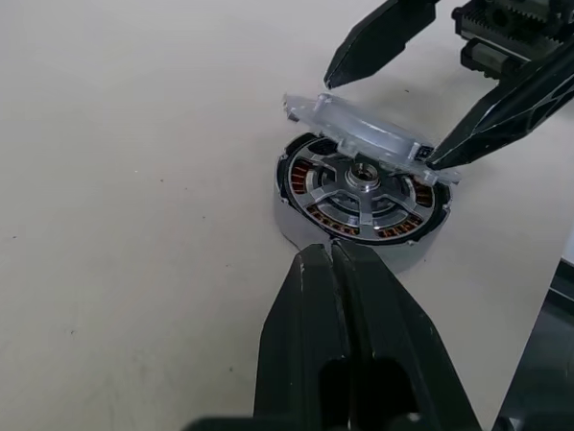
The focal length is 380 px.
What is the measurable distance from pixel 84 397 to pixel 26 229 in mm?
78

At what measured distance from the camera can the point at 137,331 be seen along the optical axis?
136mm

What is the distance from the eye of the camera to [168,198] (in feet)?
0.574

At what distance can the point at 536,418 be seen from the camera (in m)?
0.055

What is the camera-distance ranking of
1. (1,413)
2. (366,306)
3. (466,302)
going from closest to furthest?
(366,306), (1,413), (466,302)

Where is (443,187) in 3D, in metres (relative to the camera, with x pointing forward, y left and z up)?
(0.167, -0.069, 0.012)

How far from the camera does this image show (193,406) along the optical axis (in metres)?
0.122

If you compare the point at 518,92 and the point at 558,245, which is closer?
the point at 518,92

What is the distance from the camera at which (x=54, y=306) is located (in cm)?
13.9

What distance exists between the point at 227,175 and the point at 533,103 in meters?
0.132

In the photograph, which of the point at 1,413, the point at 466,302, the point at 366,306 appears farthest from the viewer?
the point at 466,302

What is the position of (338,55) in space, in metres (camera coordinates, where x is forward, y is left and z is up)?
(0.187, -0.025, 0.080)

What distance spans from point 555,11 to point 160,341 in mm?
189

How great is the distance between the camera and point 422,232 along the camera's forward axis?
0.156m

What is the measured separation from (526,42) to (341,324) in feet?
0.517

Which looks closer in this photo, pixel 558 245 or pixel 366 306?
pixel 366 306

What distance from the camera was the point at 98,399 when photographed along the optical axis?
0.402 ft

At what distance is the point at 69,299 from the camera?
0.141 metres

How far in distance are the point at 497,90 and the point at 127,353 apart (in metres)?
0.165

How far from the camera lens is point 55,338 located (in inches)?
5.22

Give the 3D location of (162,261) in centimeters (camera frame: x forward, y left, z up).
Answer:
(15.4, 5.1, -1.9)

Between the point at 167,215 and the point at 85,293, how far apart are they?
46 mm

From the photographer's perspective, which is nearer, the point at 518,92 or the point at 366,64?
the point at 518,92
